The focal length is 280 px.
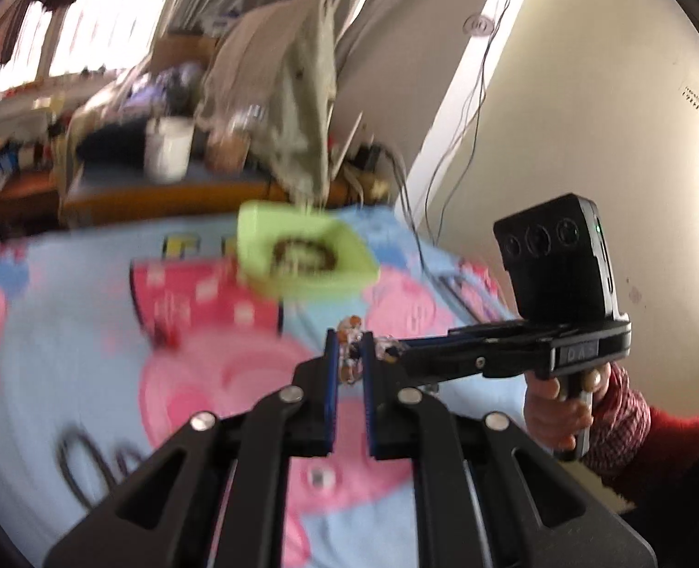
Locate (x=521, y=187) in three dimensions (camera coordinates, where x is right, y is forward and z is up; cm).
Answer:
(40.0, 54.4, 22.1)

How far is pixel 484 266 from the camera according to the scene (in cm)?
63.0

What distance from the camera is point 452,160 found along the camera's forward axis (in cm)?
66.2

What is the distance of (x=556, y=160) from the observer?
46.0cm

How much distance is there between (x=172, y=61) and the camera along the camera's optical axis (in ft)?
2.619

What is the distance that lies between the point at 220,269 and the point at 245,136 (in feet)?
0.979

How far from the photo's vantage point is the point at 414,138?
58.5 centimetres

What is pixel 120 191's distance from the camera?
313 mm

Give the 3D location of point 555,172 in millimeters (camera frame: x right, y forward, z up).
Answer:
(457, 470, 243)

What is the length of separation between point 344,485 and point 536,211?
0.821 ft

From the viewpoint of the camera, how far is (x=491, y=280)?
59.4 centimetres

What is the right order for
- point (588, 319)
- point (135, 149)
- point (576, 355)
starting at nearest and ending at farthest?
point (576, 355) < point (588, 319) < point (135, 149)

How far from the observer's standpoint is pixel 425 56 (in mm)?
498

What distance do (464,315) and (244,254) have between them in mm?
346

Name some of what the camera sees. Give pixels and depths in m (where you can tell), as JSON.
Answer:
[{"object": "blue cartoon-pig cloth", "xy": [67, 343]}, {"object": "green tray", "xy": [297, 259], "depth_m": 0.392}, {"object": "white cup", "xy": [166, 151], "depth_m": 0.342}]

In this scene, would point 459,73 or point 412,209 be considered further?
point 412,209

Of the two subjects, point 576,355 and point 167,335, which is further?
point 167,335

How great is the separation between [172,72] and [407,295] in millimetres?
1078
